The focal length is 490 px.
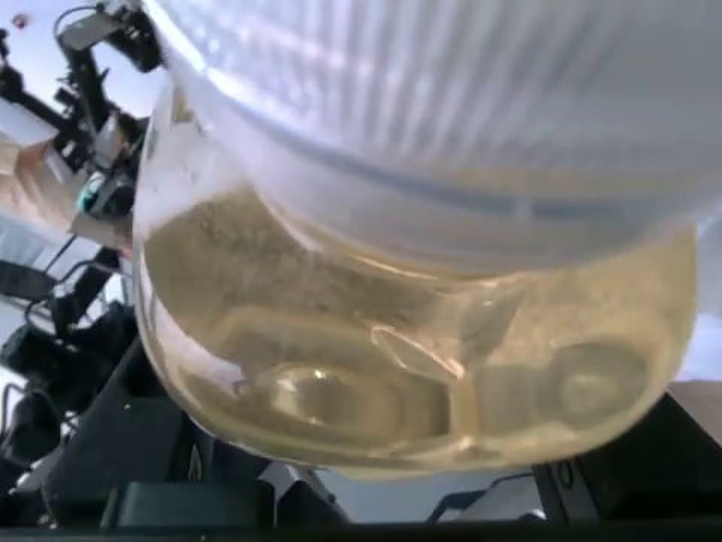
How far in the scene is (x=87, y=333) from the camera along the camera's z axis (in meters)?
0.570

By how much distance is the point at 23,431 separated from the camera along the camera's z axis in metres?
0.514

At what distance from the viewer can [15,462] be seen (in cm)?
51.7

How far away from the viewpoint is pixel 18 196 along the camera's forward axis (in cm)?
195.9

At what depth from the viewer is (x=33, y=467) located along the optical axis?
529 millimetres

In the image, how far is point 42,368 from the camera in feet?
1.696

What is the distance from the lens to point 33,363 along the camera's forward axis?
512 mm
